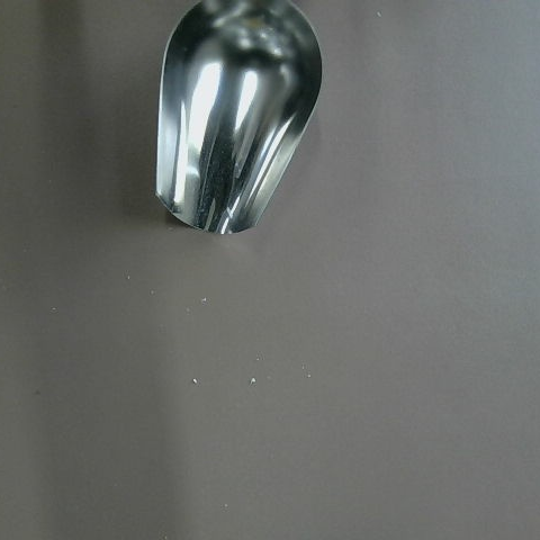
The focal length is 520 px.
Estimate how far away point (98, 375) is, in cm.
35.2
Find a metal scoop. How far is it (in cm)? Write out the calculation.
Position in the image: (242, 59)
Opposite edges: (159, 110), (308, 120)
Size in pixels = sqrt((308 - 159)^2 + (120 - 110)^2) = 149 px
True size: about 9.1 cm
Depth = focal length * true size / size in pixels = 520 * 9.1 / 149 = 31.8 cm
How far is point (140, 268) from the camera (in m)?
0.352
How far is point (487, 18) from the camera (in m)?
0.356
